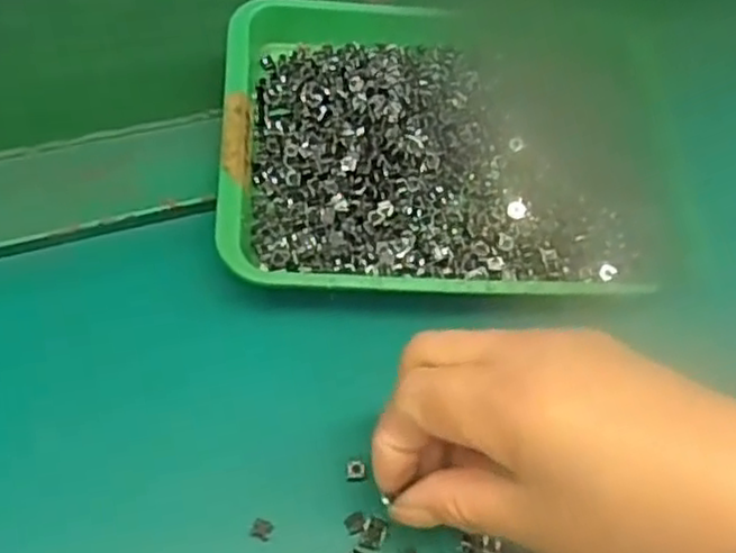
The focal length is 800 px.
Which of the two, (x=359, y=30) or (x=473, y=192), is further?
(x=359, y=30)

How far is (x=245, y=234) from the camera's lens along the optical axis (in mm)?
355

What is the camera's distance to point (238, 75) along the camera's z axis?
0.380 meters

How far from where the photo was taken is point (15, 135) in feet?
1.683

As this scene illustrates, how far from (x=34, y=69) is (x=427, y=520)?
410 millimetres

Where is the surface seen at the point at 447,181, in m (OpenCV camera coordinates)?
(0.038, -0.045, 0.380)

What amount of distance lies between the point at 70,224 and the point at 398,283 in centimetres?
15.0

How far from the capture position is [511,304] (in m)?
0.342

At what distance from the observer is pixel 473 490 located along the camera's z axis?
0.251 meters

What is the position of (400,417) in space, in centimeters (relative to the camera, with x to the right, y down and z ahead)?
(1.0, 4.5, 25.6)

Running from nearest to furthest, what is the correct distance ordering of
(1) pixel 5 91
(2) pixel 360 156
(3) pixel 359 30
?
(2) pixel 360 156, (3) pixel 359 30, (1) pixel 5 91

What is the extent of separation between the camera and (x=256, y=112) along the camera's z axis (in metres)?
0.388

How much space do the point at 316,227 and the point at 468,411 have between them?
141mm

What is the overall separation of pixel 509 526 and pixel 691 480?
0.180 feet

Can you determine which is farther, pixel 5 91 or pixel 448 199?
pixel 5 91

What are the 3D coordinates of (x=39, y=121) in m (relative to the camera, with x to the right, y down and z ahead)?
(-0.216, -0.102, 0.520)

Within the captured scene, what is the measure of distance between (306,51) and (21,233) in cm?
16.7

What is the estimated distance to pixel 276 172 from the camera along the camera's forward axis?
0.370 meters

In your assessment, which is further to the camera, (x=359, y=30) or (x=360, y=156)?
(x=359, y=30)

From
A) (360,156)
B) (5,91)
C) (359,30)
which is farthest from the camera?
(5,91)

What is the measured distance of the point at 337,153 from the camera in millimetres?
369

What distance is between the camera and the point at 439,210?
37.3 centimetres

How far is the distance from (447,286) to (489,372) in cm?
10.0
